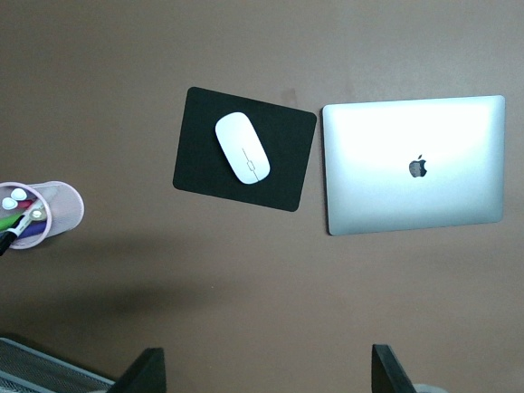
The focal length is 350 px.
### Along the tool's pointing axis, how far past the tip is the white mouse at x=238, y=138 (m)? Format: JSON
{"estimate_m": 0.390}

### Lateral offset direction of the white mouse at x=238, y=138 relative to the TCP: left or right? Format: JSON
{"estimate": "left"}

